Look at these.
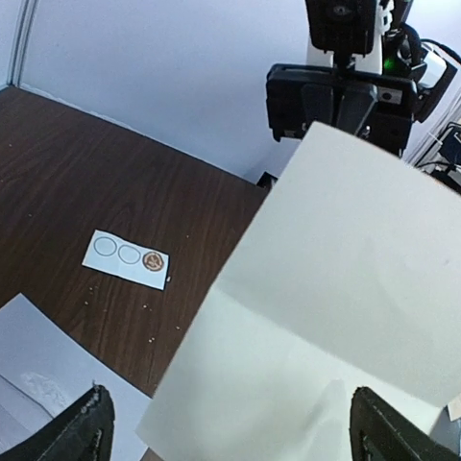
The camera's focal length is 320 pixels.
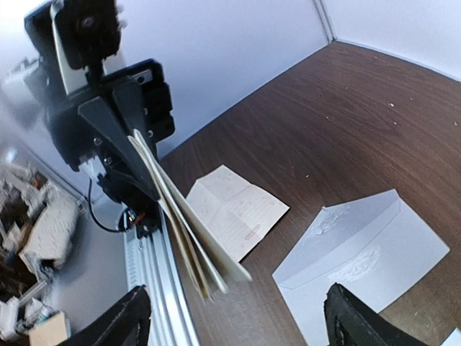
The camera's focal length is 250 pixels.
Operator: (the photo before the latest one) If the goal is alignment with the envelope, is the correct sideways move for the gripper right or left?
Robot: Left.
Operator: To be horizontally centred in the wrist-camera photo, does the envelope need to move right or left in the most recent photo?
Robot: Left.
